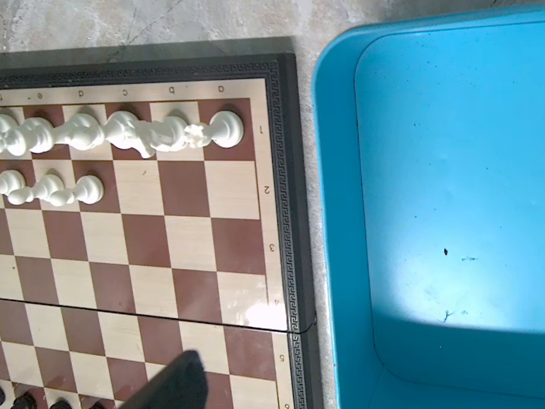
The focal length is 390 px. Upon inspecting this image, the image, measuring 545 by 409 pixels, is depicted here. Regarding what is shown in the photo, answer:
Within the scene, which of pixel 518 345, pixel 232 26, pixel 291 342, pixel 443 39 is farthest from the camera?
pixel 291 342

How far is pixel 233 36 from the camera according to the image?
226 millimetres

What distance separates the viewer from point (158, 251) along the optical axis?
27.5 centimetres

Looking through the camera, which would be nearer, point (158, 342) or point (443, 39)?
point (443, 39)

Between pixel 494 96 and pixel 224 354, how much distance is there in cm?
21.3

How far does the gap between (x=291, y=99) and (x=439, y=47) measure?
82 millimetres

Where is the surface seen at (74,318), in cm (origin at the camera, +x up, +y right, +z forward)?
(-6.7, -12.2, 32.6)

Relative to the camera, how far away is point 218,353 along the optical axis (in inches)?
10.82

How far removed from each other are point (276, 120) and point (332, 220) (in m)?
0.068

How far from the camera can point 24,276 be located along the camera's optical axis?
1.108 ft

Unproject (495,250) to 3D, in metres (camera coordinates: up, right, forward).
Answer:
(-0.024, 0.112, 0.183)

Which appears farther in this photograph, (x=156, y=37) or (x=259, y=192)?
(x=156, y=37)

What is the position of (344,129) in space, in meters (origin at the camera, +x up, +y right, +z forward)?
(0.033, 0.033, 0.181)

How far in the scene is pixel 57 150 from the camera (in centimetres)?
29.1

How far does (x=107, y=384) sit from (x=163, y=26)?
22.7cm

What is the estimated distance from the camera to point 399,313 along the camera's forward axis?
0.220 meters

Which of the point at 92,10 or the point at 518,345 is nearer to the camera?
the point at 518,345

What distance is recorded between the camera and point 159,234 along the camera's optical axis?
10.65 inches

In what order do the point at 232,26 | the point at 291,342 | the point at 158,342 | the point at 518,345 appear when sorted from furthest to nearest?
the point at 158,342 > the point at 291,342 > the point at 232,26 > the point at 518,345

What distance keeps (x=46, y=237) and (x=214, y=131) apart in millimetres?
161

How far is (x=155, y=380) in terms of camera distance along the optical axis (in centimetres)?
9.8

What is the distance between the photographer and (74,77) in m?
0.269

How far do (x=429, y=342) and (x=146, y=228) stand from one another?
0.584 feet
